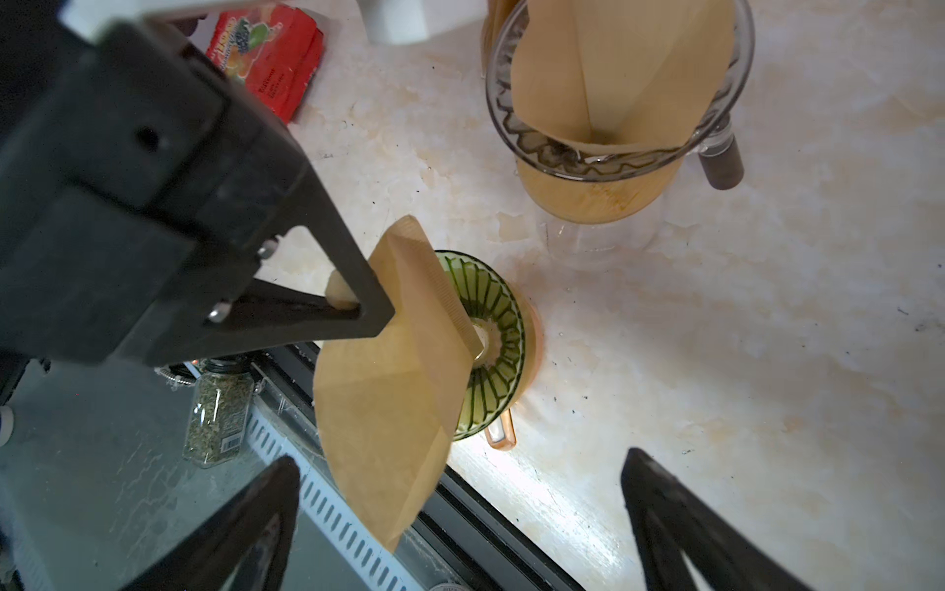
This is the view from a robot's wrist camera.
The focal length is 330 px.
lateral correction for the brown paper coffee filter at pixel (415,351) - left
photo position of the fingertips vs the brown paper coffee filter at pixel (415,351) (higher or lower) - lower
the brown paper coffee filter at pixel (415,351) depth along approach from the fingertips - 2.1 in
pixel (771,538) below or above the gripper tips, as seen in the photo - below
